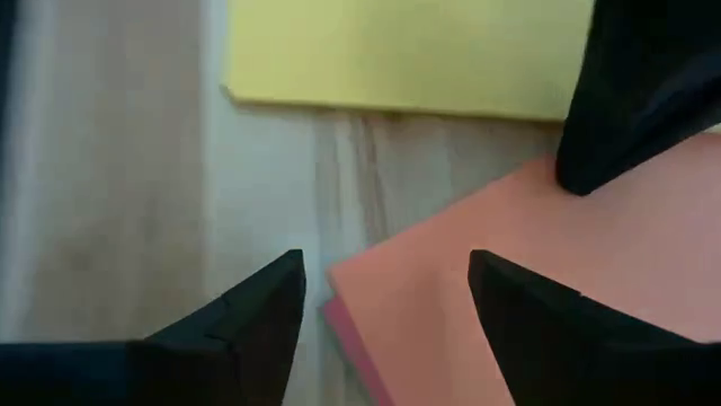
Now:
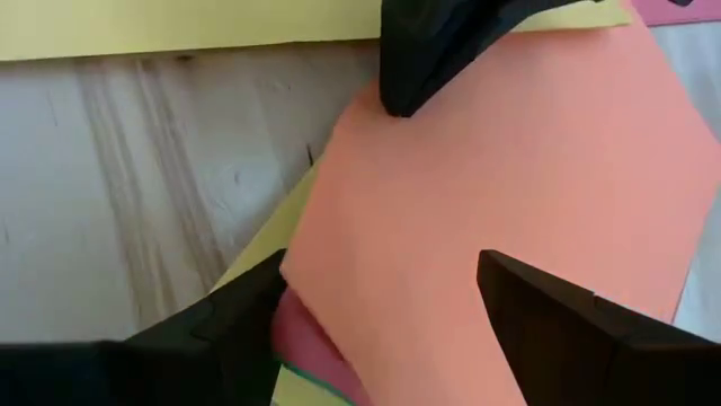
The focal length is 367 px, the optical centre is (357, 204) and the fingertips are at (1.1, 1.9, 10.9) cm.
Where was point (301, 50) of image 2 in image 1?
[486, 123]
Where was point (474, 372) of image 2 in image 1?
out of view
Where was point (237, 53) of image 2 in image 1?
[436, 118]
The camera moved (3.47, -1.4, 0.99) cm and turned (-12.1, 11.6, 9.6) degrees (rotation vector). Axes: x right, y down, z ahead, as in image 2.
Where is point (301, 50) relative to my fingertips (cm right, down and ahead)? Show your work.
In image 1: (486, 123)
Lens distortion: small
Without the rotation = (486, 123) rotated by (12.1, -11.6, -9.6) degrees = (392, 27)
Shift in x = 392 − 301 = 91 px
Pixels from centre = 392 − 357 = 35 px
Depth = (focal length × move right − pixels from centre × move ahead) ÷ shift = (367 × 3.47 − 35 × 0.99) ÷ 91 = (1273.49 − 34.65) ÷ 91 = 1238.84 ÷ 91 = 13.6 cm
Right of the camera = (x − centre x) × depth ÷ focal length = (301 − 357) × 13.6 ÷ 367 = -2.1 cm
Down from the camera = (y − centre y) × depth ÷ focal length = (50 − 204) × 13.6 ÷ 367 = -5.7 cm
Offset = (right, down, depth) − fingertips = (-2.1, -5.7, 13.6) − (1.1, 1.9, 10.9) = (-3.2, -7.6, 2.7) cm
Would closing now pinch that exact spot? no
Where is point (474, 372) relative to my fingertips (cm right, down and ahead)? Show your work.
In image 1: out of view, so can't triangulate
Estimated depth ≈ 14.1 cm
Right of the camera = (x − centre x) × depth ÷ focal length = (474 − 357) × 14.1 ÷ 367 = 4.5 cm
Down from the camera = (y − centre y) × depth ÷ focal length = (372 − 204) × 14.1 ÷ 367 = 6.5 cm
Offset = (right, down, depth) − fingertips = (4.5, 6.5, 14.1) − (1.1, 1.9, 10.9) = (3.4, 4.6, 3.2) cm
Would closing now pinch that exact spot? no
